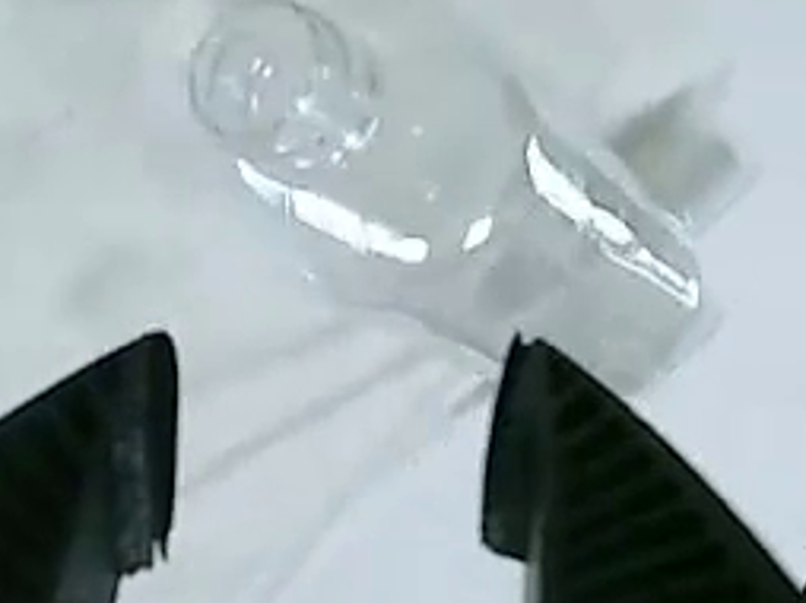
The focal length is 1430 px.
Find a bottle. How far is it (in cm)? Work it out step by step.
Pixel: (439, 204)
Edge pixels: (395, 305), (493, 71)
Size in pixels = √((493 - 395)² + (305 - 71)²) = 254 px
True size ≈ 4.3 cm
Distance = focal length × true size / size in pixels = 1430 × 4.3 / 254 = 24.2 cm
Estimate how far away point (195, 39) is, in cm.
18.3
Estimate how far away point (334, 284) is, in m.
0.23
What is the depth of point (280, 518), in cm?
25.2
